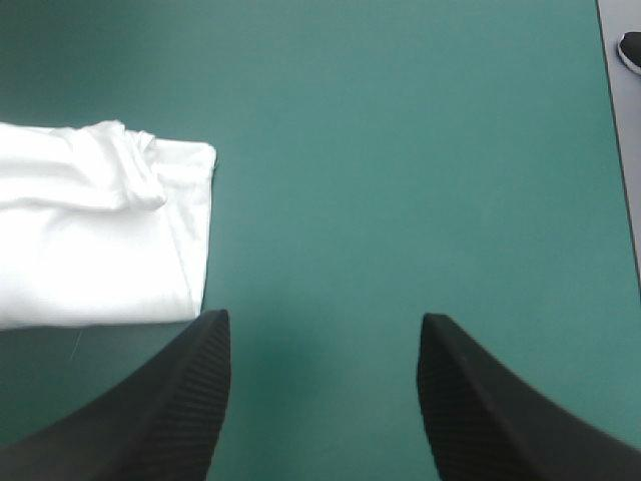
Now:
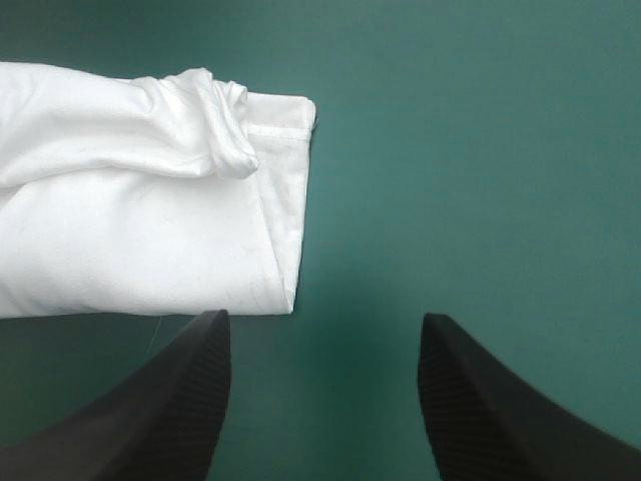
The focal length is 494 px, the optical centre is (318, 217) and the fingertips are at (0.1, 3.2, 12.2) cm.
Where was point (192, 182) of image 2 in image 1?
[108, 214]
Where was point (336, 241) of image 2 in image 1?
[235, 259]
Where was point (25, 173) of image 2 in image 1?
out of view
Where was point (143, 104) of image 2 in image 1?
[63, 150]
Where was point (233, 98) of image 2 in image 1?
[143, 145]
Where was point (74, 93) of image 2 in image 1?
[2, 142]
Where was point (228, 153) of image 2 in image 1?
[140, 190]
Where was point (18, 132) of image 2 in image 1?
out of view
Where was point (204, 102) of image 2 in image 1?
[118, 148]
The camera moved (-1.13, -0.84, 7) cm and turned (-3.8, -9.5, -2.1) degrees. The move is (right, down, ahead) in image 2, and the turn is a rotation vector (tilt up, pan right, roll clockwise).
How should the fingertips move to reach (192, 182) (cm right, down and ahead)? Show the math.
Same point in image 1: (108, 214)
Lens distortion: small
Corrected for the turn = (108, 214) rotated by (3.8, 9.5, 2.1) degrees = (199, 176)
Shift in x = 199 - 192 = 7 px, too small to triangulate
Depth by eye ≈ 27.6 cm
Right of the camera = (x - centre x) · depth / focal length = (192 - 318) · 27.6 / 494 = -7.0 cm
Down from the camera = (y - centre y) · depth / focal length = (182 - 217) · 27.6 / 494 = -2.0 cm
From the fingertips = (right, down, depth) - fingertips = (-7.0, -2.0, 27.6) - (0.1, 3.2, 12.2) = (-7.1, -5.2, 15.4) cm
Between the fingers? no
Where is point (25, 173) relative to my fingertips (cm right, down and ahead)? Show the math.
Same point in image 1: out of view, so can't triangulate
Depth by eye ≈ 27.3 cm
Right of the camera ≈ -16.0 cm
Down from the camera ≈ -2.4 cm
From the fingertips = (right, down, depth) - fingertips = (-16.0, -2.4, 27.3) - (0.1, 3.2, 12.2) = (-16.1, -5.6, 15.1) cm
Between the fingers? no
